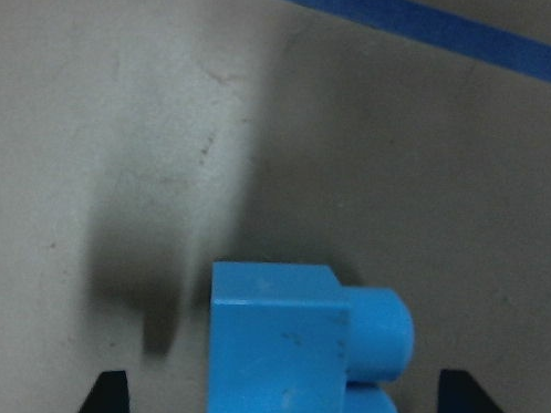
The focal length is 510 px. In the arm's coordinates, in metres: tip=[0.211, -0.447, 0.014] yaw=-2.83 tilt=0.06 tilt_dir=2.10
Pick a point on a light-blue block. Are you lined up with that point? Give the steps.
Light-blue block: at (304, 344)
Going straight down, the gripper lands at: (287, 378)
Gap right in the picture: about 0.003 m
Gap up in the picture: about 0.023 m
Picture right, in the arm's axes = (cos(yaw), sin(yaw)) = (cos(-2.83), sin(-2.83)) = (-0.952, -0.307)
Picture up, in the arm's axes = (-sin(yaw), cos(yaw)) = (0.307, -0.952)
Move = gap right * picture right + gap up * picture up = 0.003 * (-0.952, -0.307) + 0.023 * (0.307, -0.952) = (0.004, -0.023) m
Goal = tip + move = (0.211, -0.447) + (0.004, -0.023) = (0.215, -0.470) m
Length of the move = sqrt(0.004^2 + (-0.023)^2) = 0.023 m
Lined up (within 0.02 m)? 0.023 >= 0.02, so no
